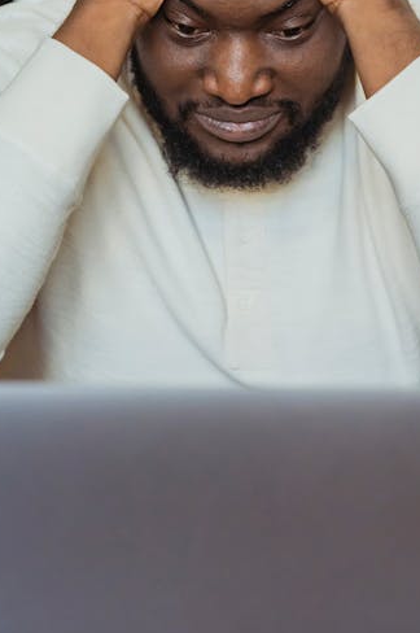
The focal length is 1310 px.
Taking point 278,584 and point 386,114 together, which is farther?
point 386,114

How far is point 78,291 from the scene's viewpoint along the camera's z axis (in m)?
1.44

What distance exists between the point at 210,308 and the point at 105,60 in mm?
342

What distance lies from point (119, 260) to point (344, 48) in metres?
0.33

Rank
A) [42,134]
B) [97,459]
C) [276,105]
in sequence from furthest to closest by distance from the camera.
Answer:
1. [276,105]
2. [42,134]
3. [97,459]

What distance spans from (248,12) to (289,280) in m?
0.32

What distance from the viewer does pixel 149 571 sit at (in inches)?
22.6

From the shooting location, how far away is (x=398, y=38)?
3.92 ft

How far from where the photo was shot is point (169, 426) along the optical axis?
56 cm

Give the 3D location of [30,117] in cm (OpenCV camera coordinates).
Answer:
(-15, -17, 112)

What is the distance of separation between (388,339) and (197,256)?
0.23m

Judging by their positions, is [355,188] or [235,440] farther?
[355,188]

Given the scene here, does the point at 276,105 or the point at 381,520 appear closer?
the point at 381,520

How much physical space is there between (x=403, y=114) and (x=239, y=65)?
8.8 inches

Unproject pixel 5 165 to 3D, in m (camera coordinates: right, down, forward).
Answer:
(-0.18, -0.13, 1.12)

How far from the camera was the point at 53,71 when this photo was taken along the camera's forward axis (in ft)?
3.74

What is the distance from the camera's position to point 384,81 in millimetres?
1177

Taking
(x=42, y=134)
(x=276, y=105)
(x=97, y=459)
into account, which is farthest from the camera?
(x=276, y=105)

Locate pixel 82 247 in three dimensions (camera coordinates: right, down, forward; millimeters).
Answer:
(-140, -76, 1437)

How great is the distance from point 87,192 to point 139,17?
257 mm

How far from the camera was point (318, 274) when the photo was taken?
1.45 metres

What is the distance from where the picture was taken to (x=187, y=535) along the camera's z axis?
569mm

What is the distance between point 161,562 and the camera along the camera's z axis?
1.87ft
